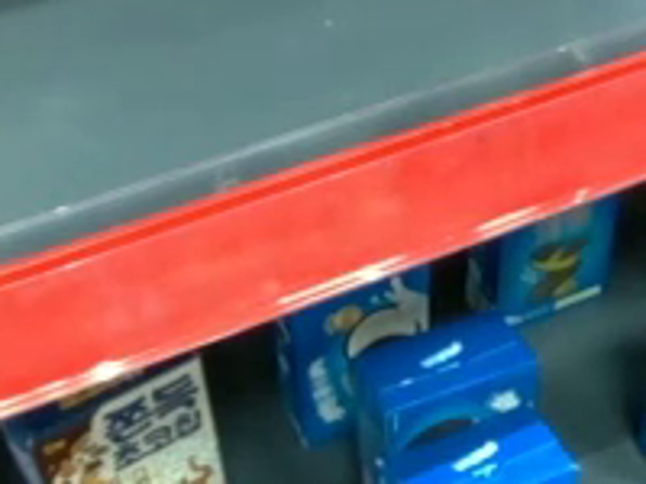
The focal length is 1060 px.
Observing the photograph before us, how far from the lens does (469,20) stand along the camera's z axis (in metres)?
0.344

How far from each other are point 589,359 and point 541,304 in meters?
0.060

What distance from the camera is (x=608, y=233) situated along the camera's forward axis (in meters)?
0.763

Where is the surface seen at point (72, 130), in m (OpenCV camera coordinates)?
(-0.074, -0.033, 0.310)

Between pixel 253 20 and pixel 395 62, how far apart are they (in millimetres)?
55

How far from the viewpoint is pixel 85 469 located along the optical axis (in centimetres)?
57.6

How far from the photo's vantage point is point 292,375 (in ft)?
2.247

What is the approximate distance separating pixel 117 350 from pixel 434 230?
10.3cm

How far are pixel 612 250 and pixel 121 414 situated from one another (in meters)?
0.396

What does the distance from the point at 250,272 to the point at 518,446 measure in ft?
0.961

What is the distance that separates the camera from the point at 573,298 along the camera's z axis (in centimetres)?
78.0

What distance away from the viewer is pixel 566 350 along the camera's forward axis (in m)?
0.735

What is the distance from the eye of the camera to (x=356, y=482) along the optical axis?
0.675 m

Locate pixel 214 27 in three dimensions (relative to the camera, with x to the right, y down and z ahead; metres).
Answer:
(-0.036, -0.072, 0.351)

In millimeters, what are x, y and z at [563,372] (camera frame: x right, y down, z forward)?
(163, 89, 724)

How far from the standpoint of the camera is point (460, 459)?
1.803 ft

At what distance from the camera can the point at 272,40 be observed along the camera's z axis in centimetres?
34.3
